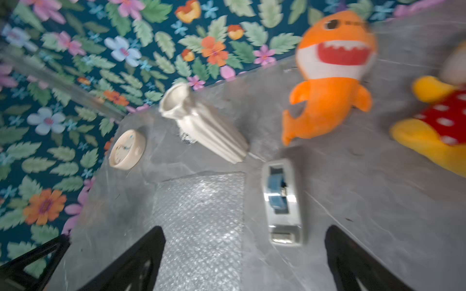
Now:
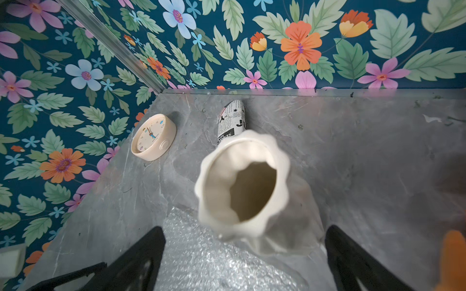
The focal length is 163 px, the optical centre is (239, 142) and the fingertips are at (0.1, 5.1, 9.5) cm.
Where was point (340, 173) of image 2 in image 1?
[252, 114]
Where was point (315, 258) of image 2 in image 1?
[247, 159]
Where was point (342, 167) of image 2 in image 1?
[252, 111]
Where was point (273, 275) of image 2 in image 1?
[227, 178]
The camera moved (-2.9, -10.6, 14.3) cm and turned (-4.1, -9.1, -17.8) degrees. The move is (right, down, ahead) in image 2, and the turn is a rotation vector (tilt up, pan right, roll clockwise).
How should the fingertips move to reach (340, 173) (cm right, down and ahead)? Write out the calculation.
In image 1: (252, 114)
Lens distortion: small, but non-square pixels can throw off triangulation
Depth by eye ~ 22.8 cm
Right of the camera ~ 14.1 cm
Down from the camera ~ 4.1 cm
From the fingertips = (right, down, depth) - fingertips = (14.1, 4.1, 22.8) - (0.1, 5.1, 9.5) = (14.0, -1.0, 13.3) cm
Between the fingers? no
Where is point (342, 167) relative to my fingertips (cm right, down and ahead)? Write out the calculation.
In image 1: (252, 111)
Lens distortion: small, but non-square pixels can throw off triangulation
Depth by eye ~ 23.1 cm
Right of the camera ~ 14.5 cm
Down from the camera ~ 3.4 cm
From the fingertips = (right, down, depth) - fingertips = (14.5, 3.4, 23.1) - (0.1, 5.1, 9.5) = (14.4, -1.7, 13.6) cm
Between the fingers? no
